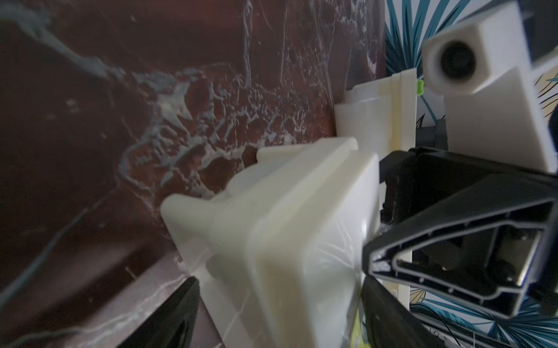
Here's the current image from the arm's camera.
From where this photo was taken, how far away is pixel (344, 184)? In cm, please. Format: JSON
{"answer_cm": 7.8}

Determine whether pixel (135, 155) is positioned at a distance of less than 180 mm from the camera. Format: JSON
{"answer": true}

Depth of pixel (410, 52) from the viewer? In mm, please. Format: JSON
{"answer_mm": 490}

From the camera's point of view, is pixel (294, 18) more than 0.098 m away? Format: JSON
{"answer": true}

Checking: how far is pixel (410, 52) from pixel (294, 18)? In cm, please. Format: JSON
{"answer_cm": 46.5}

